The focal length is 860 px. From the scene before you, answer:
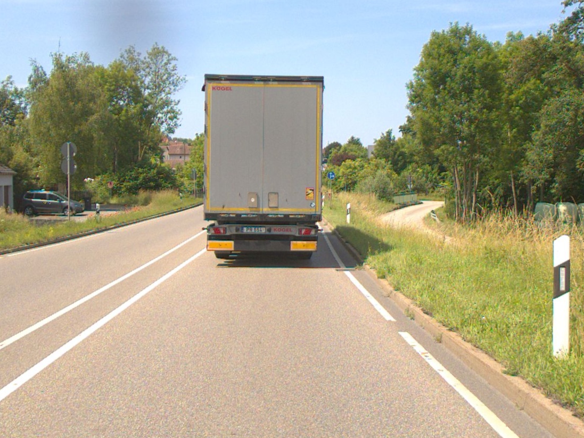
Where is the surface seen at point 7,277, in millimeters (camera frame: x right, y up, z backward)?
(-5251, -1023, -15840)

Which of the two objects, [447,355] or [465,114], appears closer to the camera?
[447,355]

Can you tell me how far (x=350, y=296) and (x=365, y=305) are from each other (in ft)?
3.46

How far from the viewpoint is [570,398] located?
5987 mm

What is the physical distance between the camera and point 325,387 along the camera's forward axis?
706 cm

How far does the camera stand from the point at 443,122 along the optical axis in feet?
180

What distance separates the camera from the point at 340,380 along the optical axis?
733 cm

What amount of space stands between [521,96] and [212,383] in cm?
5612

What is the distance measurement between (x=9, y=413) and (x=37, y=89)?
76878 mm

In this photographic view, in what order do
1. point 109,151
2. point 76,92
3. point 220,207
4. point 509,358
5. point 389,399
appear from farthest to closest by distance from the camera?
point 109,151 → point 76,92 → point 220,207 → point 509,358 → point 389,399

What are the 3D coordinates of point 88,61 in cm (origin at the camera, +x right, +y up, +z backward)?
(-1831, 1351, -7707)

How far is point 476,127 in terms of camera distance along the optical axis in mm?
55571

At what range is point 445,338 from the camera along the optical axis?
9.33 metres

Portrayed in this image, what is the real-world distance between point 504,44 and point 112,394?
197 ft

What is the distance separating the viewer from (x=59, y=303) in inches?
481

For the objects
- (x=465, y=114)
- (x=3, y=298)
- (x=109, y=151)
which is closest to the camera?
(x=3, y=298)

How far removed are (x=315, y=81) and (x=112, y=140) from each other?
62632 millimetres

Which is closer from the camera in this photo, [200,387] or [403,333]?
[200,387]

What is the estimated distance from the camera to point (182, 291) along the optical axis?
13.8 metres

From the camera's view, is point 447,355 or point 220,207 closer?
point 447,355

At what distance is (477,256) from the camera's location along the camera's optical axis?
1588cm

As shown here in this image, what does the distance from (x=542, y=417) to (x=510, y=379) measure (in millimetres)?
801

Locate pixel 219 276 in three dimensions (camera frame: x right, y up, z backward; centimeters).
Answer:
(-140, -105, -1651)
